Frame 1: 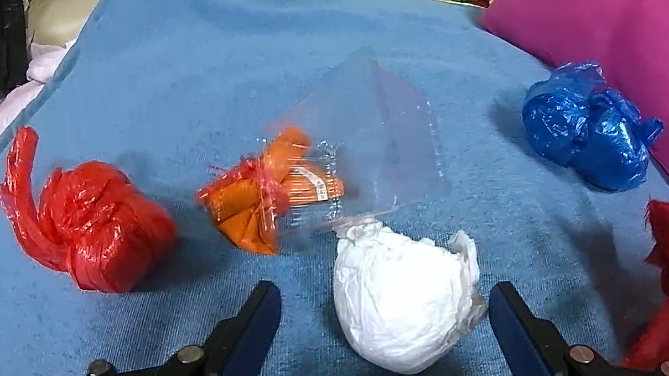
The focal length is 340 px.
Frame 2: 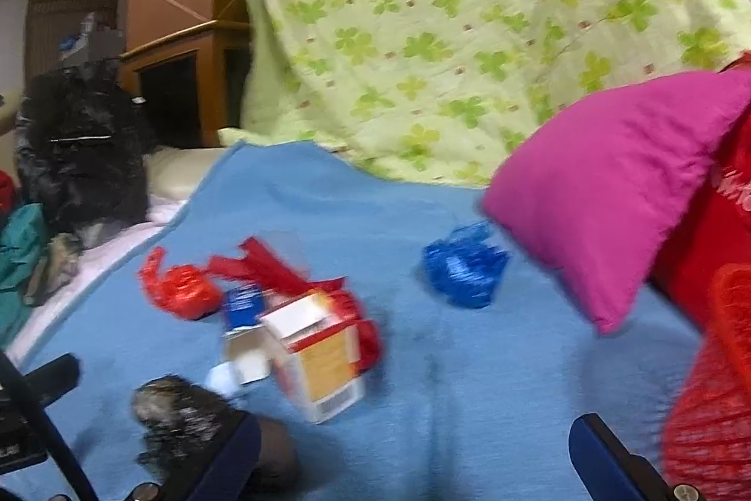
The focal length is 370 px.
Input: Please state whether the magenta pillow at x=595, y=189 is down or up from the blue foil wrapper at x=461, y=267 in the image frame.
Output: up
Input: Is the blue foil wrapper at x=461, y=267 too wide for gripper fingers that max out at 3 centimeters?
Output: yes
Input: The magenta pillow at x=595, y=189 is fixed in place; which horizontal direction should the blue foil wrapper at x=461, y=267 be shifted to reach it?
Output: right
